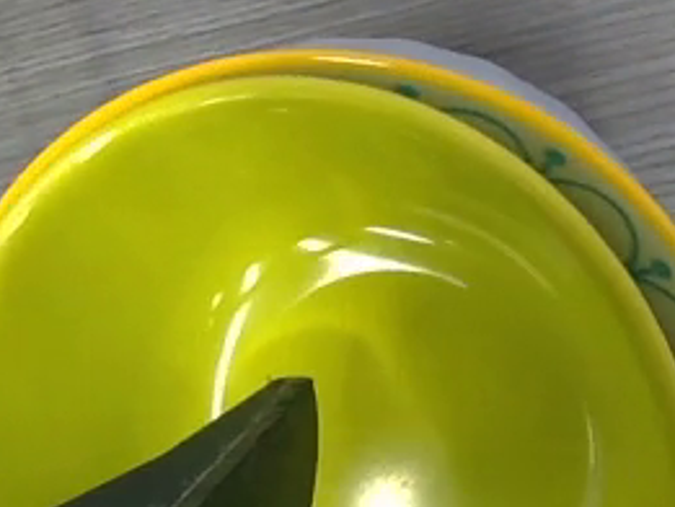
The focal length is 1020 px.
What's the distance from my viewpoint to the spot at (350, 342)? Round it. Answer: Around 0.16 m.
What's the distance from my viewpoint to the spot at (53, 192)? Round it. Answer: Around 0.15 m.
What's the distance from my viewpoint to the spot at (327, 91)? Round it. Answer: Around 0.13 m.
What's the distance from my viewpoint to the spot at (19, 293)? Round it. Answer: Around 0.16 m.
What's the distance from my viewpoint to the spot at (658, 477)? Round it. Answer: Around 0.12 m.
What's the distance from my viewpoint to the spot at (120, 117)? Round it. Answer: Around 0.15 m.
